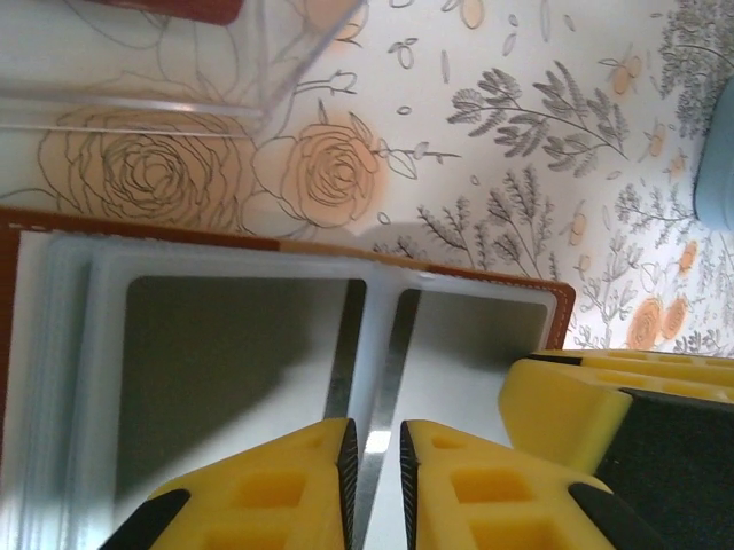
> What is the depth value of the point at (475, 419)?
A: 5.5 inches B: 2.9 inches
A: 5.5 inches
> For this image, determine the depth of the point at (430, 211).
A: 2.0 inches B: 8.9 inches C: 3.2 inches D: 5.4 inches
D: 5.4 inches
> Camera distance of the point at (418, 324)?
A: 4.7 inches B: 8.8 inches
A: 4.7 inches
> Determine whether the point at (570, 464) is positioned farther from the camera than the point at (422, 105).
A: Yes B: No
B: No
> Need depth of the point at (193, 68) from the camera.
A: 1.6 inches B: 2.4 inches C: 3.5 inches
C: 3.5 inches
> Depth of the point at (106, 441) from the viewer?
A: 3.3 inches B: 11.8 inches C: 6.3 inches D: 22.4 inches
A: 3.3 inches
> From the point at (430, 211), how far is the point at (422, 105)?
A: 2.0 inches B: 1.2 inches
B: 1.2 inches
